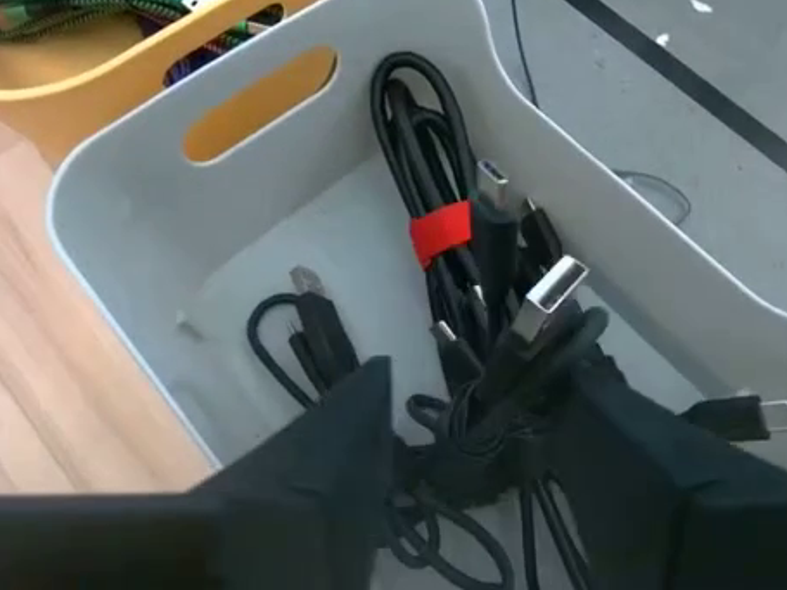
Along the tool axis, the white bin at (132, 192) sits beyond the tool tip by 2.4 in.
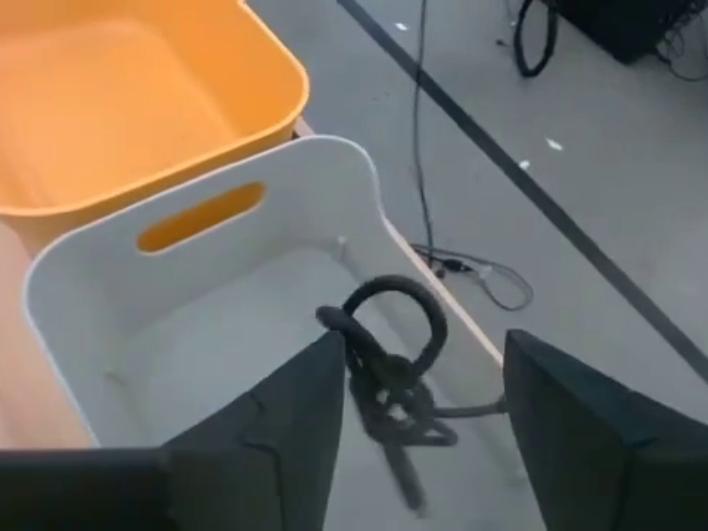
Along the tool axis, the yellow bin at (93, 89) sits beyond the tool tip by 8.3 in.
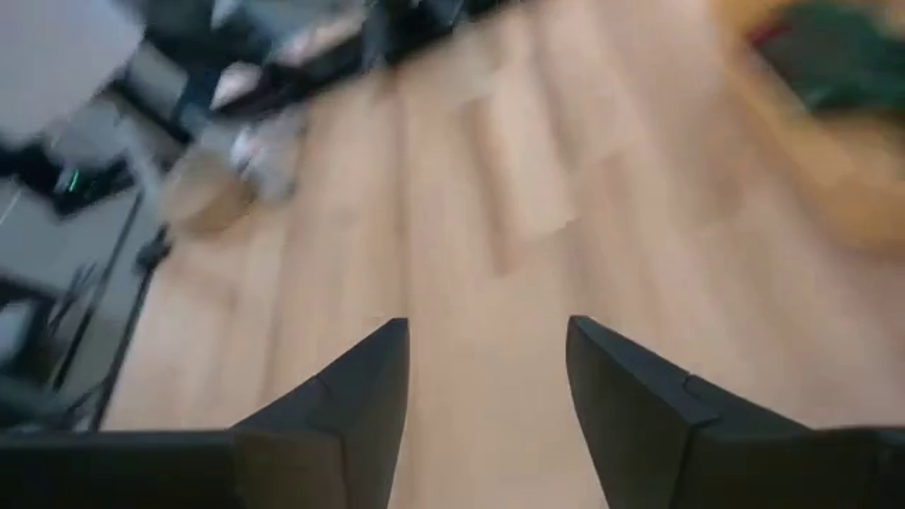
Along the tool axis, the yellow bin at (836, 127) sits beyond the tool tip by 7.5 in.
